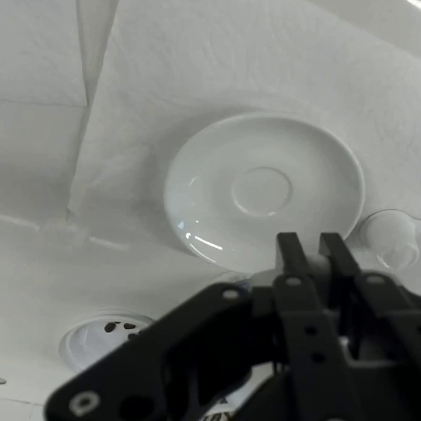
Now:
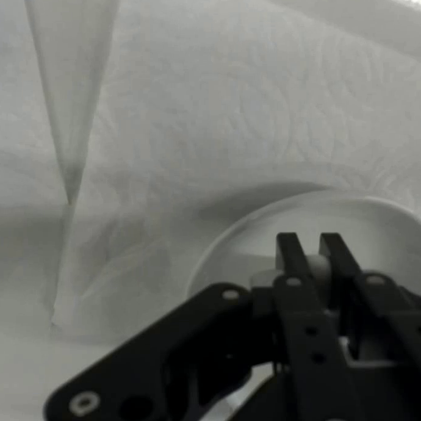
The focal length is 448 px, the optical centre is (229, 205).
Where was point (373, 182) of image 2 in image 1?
[312, 114]
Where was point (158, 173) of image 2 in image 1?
[151, 88]
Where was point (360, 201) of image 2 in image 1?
[299, 126]
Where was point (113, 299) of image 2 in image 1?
[114, 193]
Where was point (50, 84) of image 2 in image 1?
[81, 11]
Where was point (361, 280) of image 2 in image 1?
on the gripper
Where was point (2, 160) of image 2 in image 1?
[45, 65]
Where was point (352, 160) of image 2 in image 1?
[295, 93]
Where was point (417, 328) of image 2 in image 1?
on the gripper
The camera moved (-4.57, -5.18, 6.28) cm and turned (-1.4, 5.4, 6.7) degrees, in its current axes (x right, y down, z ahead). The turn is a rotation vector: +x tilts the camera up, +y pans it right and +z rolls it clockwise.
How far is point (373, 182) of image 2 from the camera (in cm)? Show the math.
Match in image 1: (312, 114)
Lens distortion: small
Without the rotation = (312, 114) rotated by (1.4, -5.4, -6.7) degrees = (258, 97)
Shift in x = 258 - 373 = -115 px
Pixels from centre = 258 - 229 = 29 px
Depth = (focal length * move right - pixels from centre * move ahead) / shift = (448 * (-4.57) - 29 * 6.28) / (-115) = (-2047.36 - 182.12) / (-115) = -2229.48 / (-115) = 19.4 cm
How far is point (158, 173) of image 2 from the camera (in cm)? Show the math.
Match in image 1: (151, 88)
Lens distortion: small
Without the rotation = (151, 88) rotated by (1.4, -5.4, -6.7) degrees = (92, 86)
Shift in y = 86 - 173 = -87 px
Pixels from centre = 86 - 205 = -119 px
Depth = (focal length * move down - pixels from centre * move ahead) / shift = (448 * (-5.18) - (-119) * 6.28) / (-87) = (-2320.64 - (-747.32)) / (-87) = -1573.32 / (-87) = 18.1 cm
